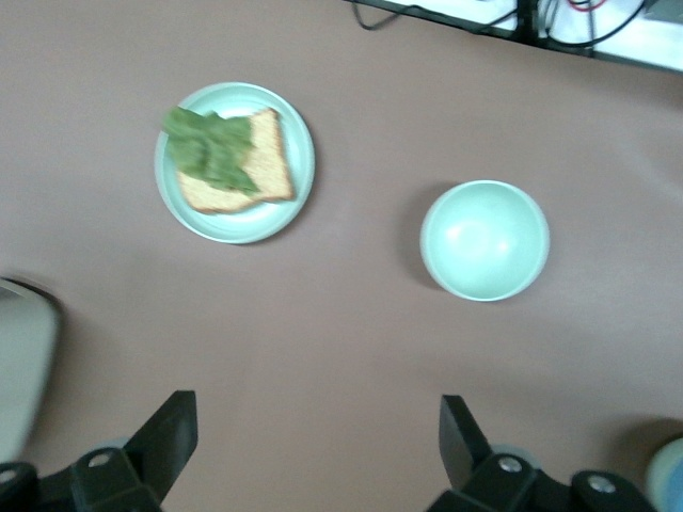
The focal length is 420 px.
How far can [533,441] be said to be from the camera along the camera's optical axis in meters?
0.51

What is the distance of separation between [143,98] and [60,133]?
12.9cm

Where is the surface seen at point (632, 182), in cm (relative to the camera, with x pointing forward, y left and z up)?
(49.5, -34.7, 9.4)

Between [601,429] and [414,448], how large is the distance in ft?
0.75

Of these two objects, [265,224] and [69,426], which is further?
[69,426]

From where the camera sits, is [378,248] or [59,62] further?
[59,62]

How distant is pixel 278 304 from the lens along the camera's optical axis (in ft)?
1.77

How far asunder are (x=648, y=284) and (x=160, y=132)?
64.7 centimetres

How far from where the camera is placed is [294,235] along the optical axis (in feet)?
1.76

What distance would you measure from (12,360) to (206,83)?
0.42 m

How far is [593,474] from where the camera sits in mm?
99

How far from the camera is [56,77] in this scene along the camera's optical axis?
562 millimetres

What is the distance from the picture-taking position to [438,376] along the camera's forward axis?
0.52 meters

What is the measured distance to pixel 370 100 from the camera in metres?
0.52

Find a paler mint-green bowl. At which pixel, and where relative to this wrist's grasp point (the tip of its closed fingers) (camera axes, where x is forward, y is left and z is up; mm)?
(486,240), offset (338, -182, 87)

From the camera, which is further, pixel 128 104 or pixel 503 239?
pixel 128 104

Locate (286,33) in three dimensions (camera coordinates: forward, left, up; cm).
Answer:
(53.1, 7.5, 29.4)

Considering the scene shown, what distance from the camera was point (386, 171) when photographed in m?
0.52
